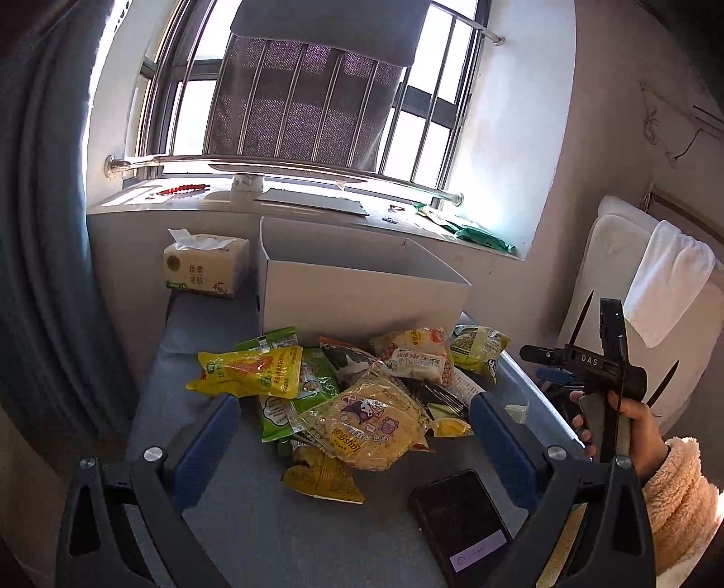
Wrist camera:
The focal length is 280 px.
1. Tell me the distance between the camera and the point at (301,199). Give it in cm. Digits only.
66.0
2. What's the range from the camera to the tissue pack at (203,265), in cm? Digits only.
38.5
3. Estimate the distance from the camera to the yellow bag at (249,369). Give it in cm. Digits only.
24.7
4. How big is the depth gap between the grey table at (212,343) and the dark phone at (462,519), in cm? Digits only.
14.1
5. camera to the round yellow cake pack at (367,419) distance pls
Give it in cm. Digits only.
21.3
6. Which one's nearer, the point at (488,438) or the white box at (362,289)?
point at (488,438)
